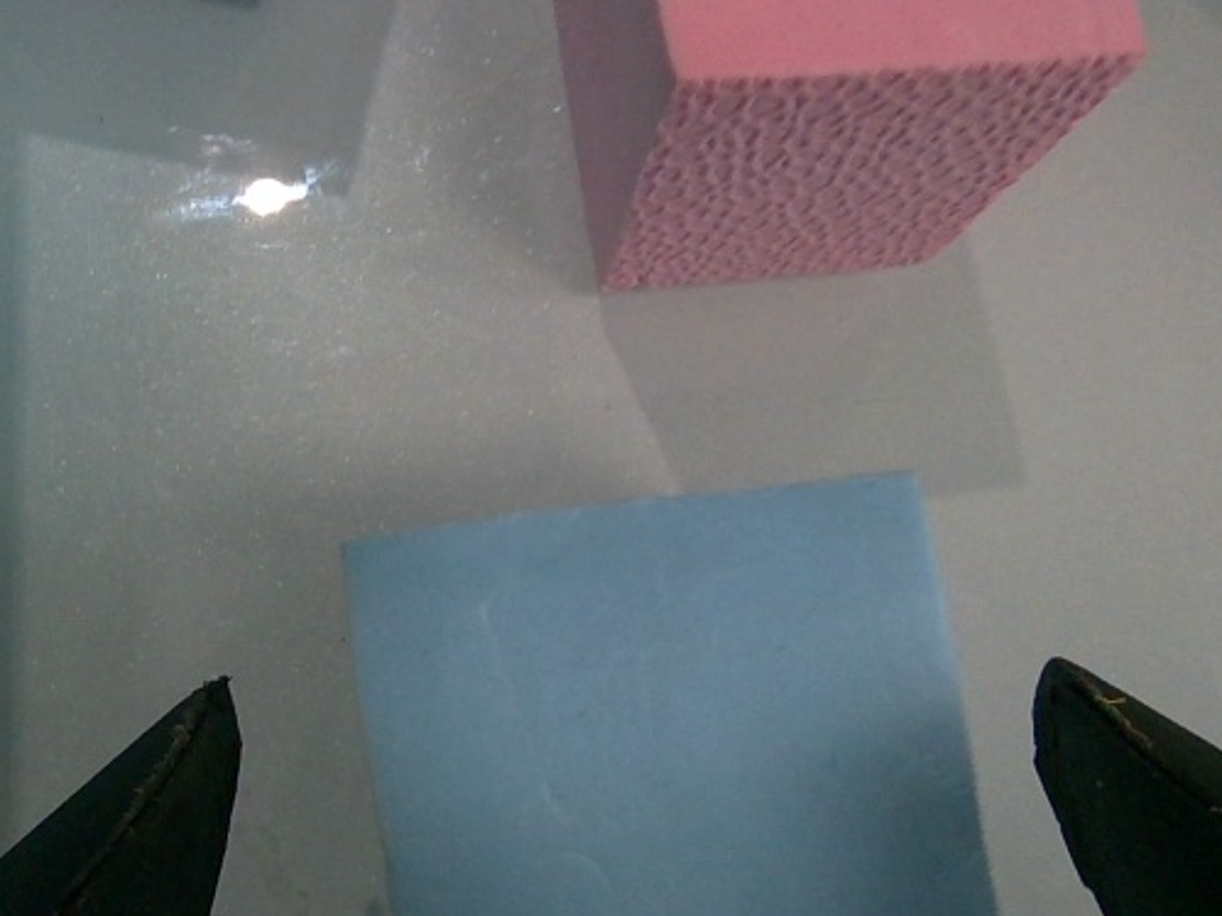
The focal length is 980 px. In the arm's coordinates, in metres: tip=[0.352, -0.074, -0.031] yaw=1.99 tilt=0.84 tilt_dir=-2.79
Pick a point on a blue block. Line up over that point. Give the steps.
Blue block: pixel (664, 721)
Going straight down, the gripper lands at: (606, 670)
Offset right in the picture ≈ 0.004 m
Offset up in the picture ≈ -0.005 m
Picture right, in the arm's axes = (cos(yaw), sin(yaw)) = (cos(1.99), sin(1.99)) = (-0.407, 0.913)
Picture up, in the arm's axes = (-sin(yaw), cos(yaw)) = (-0.913, -0.407)
Move = offset right × picture right + offset up × picture up = 0.004 × (-0.407, 0.913) + (-0.005) × (-0.913, -0.407) = (0.003, 0.006) m
Target = tip + move = (0.352, -0.074) + (0.003, 0.006) = (0.355, -0.068) m
Length of the move = √(0.003² + 0.006²) = 0.007 m
Already lined up (within 0.02 m)? 0.007 < 0.02, so yes
